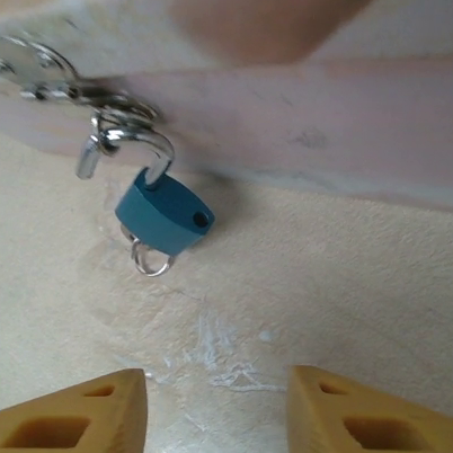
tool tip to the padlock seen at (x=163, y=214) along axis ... 4 centimetres.
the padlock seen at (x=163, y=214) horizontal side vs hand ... Left.
